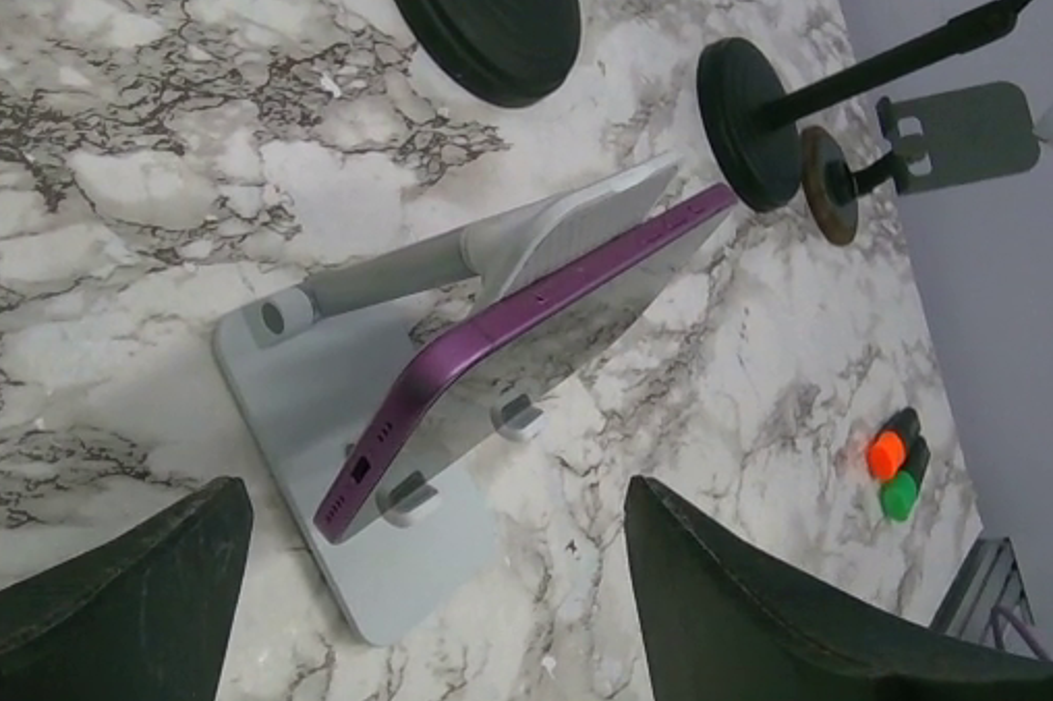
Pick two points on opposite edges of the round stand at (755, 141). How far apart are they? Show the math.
Physical size ~ 10.7 cm
Edge pixels: (722, 40), (777, 205)
Size in pixels = sqrt((777 - 722)**2 + (205 - 40)**2) = 174 px
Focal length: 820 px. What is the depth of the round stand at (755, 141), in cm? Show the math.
Distance = focal length * physical size / size in pixels = 820 * 10.7 / 174 = 50.4 cm
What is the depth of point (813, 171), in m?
0.588
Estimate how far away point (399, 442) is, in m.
0.155
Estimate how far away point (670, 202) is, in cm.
43.9
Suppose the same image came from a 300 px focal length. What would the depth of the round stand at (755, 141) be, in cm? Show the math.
Distance = focal length * physical size / size in pixels = 300 * 10.7 / 174 = 18.4 cm
